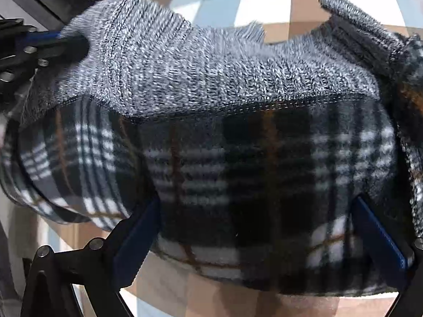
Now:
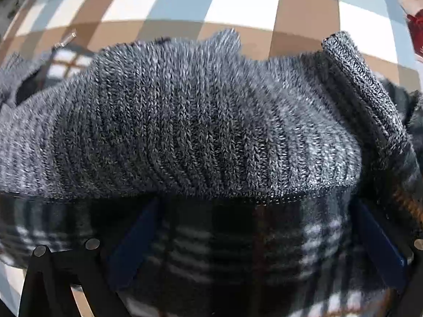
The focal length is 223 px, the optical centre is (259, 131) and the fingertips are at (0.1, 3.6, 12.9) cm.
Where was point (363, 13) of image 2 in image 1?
out of view
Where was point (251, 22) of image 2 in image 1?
[271, 19]
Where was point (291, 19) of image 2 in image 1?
[304, 10]
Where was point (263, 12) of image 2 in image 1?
[280, 10]
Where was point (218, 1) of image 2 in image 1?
[242, 10]
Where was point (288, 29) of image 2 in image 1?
[303, 18]
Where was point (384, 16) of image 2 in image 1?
out of view
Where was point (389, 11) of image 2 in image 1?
out of view
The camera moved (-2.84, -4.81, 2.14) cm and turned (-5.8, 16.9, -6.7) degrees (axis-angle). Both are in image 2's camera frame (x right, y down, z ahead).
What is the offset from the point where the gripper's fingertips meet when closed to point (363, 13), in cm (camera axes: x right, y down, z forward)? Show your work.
In image 1: out of view, so can't triangulate
Estimated depth ≈ 20.5 cm
Right of the camera ≈ 11.7 cm
Down from the camera ≈ -13.2 cm
From the fingertips = (right, down, depth) − fingertips = (11.7, -13.2, 20.5) − (0.1, 3.6, 12.9) = (11.6, -16.8, 7.6) cm
Would closing now pinch that exact spot? no
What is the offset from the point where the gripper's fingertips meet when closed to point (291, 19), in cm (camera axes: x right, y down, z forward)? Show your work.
In image 1: (304, 10)
Lens distortion: too large to triangulate
Estimated depth ≈ 19.5 cm
Right of the camera ≈ 3.1 cm
Down from the camera ≈ -10.8 cm
From the fingertips = (right, down, depth) − fingertips = (3.1, -10.8, 19.5) − (0.1, 3.6, 12.9) = (3.0, -14.4, 6.6) cm
Would closing now pinch that exact spot? no
